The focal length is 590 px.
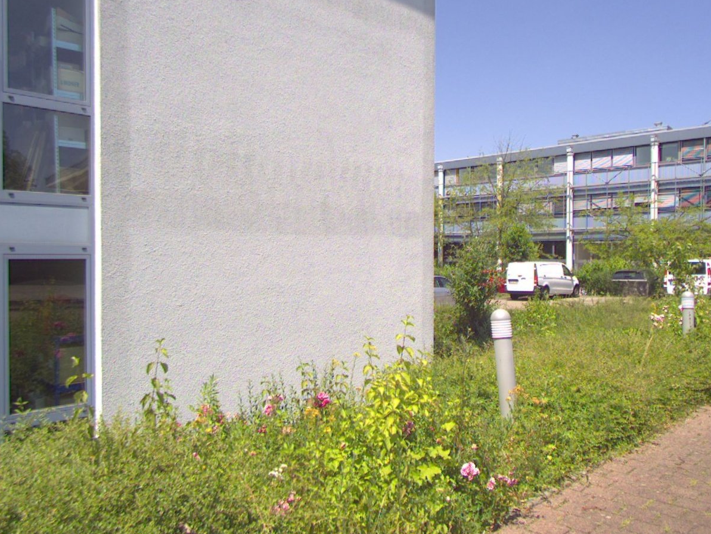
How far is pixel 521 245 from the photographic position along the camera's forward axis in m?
32.3

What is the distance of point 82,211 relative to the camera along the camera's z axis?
6.43 meters

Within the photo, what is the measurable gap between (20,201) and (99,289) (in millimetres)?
1183

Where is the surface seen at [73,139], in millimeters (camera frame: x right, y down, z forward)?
(-3094, -1349, 6448)

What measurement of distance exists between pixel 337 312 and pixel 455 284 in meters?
8.09

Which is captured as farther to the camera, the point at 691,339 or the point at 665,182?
the point at 665,182

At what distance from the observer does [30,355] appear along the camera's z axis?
27.7 feet

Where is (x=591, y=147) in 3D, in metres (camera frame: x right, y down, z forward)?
(17.43, -8.47, 43.87)

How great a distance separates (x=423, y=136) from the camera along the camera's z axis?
10.1 m

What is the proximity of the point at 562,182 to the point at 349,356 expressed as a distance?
40.7 meters

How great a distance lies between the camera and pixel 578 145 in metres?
44.4

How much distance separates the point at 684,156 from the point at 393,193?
3735 centimetres

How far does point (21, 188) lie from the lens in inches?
235

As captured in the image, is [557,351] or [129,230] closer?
[129,230]

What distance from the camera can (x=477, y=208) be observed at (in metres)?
43.4

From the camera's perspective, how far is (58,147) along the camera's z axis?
6.82 meters

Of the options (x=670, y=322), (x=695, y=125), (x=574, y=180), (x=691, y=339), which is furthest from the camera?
(x=574, y=180)

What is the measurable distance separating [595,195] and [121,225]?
1690 inches

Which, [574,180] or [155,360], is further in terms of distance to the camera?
[574,180]

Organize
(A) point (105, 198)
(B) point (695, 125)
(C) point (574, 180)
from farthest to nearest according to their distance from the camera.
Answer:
1. (C) point (574, 180)
2. (B) point (695, 125)
3. (A) point (105, 198)

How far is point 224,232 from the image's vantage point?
7.48 meters

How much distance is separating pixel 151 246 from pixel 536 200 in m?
35.0

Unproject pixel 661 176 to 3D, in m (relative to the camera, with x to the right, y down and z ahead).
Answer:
(20.52, -5.85, 39.97)
